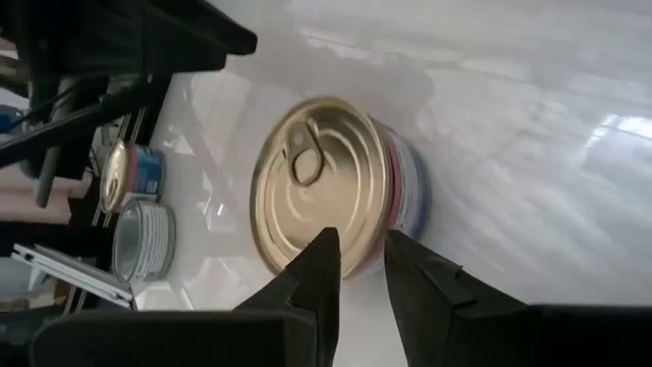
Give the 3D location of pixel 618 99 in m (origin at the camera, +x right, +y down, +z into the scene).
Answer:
(0.100, -0.030, 0.112)

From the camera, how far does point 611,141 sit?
112 mm

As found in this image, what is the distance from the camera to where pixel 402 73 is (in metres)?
0.175

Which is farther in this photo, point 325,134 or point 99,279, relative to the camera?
point 99,279

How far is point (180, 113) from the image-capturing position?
1.244 feet

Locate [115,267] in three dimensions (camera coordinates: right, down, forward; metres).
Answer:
(-0.234, 0.091, 0.353)

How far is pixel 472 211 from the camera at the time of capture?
140mm

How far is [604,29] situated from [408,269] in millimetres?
118

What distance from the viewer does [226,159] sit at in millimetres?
290

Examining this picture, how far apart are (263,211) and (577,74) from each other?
146 millimetres

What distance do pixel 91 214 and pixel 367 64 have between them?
47.5 cm

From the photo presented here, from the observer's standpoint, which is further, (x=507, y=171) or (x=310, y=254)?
(x=507, y=171)

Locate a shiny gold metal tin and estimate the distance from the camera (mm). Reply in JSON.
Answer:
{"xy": [331, 184], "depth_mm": 144}

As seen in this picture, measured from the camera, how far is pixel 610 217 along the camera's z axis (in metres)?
0.109

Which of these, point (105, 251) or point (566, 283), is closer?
point (566, 283)

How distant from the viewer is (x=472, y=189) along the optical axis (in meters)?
0.141

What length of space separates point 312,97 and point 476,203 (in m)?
0.131

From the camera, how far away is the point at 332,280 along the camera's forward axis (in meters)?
0.085
